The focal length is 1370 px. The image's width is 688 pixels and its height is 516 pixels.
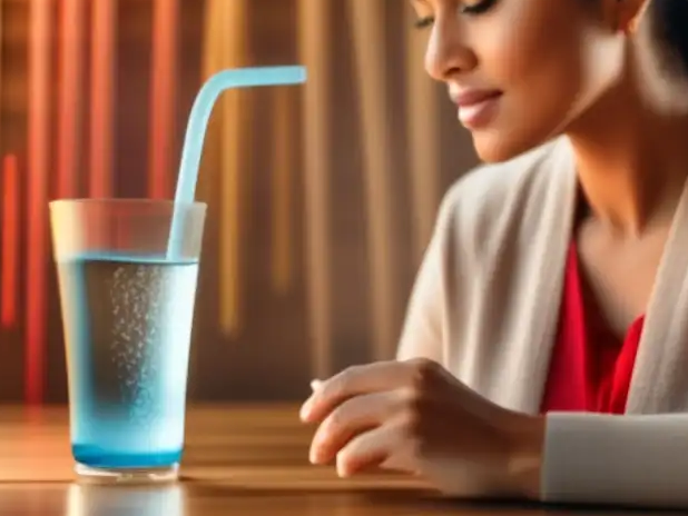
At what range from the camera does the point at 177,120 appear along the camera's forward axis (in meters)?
1.99

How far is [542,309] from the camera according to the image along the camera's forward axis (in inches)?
52.5

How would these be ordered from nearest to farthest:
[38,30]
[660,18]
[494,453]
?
1. [494,453]
2. [660,18]
3. [38,30]

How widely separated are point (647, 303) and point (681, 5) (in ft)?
0.98

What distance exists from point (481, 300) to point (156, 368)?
21.0 inches

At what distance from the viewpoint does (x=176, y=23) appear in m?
1.98

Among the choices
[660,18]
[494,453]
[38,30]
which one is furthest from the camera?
[38,30]

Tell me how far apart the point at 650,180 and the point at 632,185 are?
20 millimetres

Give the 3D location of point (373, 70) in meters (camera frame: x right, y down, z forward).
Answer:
(0.04, -0.28, 2.00)

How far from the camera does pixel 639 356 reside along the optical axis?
3.91 ft

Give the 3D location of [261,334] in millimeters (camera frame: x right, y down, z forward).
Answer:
(-121, 111, 2019)

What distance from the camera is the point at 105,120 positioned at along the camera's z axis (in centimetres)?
197

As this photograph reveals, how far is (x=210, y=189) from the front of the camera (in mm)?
2015

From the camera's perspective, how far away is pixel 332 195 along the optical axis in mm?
2021

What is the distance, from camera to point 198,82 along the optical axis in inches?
78.6

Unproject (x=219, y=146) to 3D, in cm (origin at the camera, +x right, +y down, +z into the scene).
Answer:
(-18, -16, 201)

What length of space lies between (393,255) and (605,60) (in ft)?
2.68

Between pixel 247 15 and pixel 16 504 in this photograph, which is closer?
pixel 16 504

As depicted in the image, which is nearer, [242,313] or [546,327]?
[546,327]

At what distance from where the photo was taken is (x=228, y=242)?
6.58ft

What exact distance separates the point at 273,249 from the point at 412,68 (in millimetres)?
337

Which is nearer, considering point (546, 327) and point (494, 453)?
point (494, 453)

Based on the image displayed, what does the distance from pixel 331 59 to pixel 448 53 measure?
84 cm
